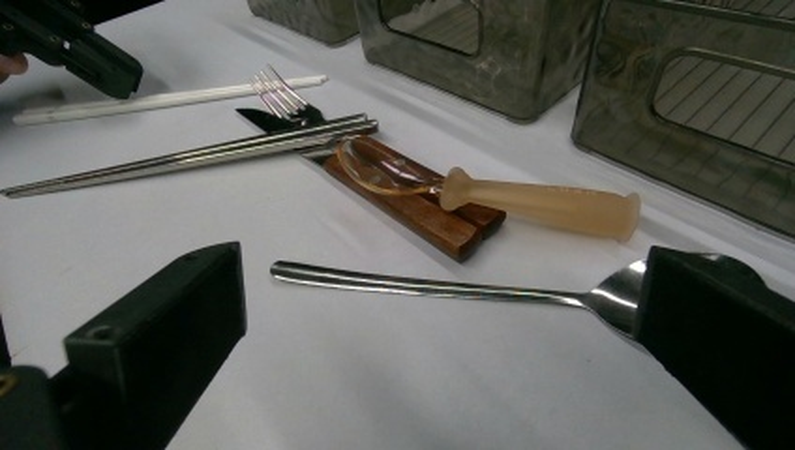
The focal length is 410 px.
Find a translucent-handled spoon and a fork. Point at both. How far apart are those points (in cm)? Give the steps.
Translucent-handled spoon: pixel (597, 212), depth ≈ 16.4 cm
Fork: pixel (287, 107), depth ≈ 27.6 cm
Offset in the image plane ≈ 17.2 cm
Depth offset = 27.6 - 16.4 = 11.2 cm
Distance = √(offset in the image plane² + depth offset²) = √(17.2² + 11.2²) = 20.5 cm
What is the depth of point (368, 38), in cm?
28.6
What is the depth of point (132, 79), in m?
0.298
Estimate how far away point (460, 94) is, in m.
0.252
